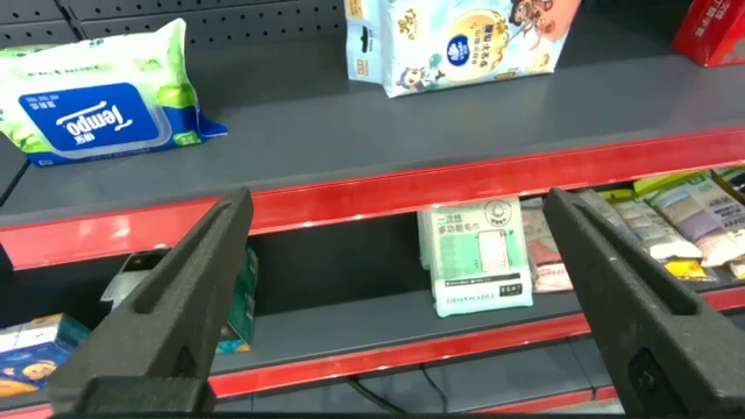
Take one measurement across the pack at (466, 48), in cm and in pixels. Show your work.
Real span ≈ 23.6 cm
Edge pixels: (346, 48), (561, 48)
Apparent span = 561 - 346 = 215 px
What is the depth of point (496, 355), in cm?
101.8
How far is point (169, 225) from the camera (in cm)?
33.9
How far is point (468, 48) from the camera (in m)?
0.387
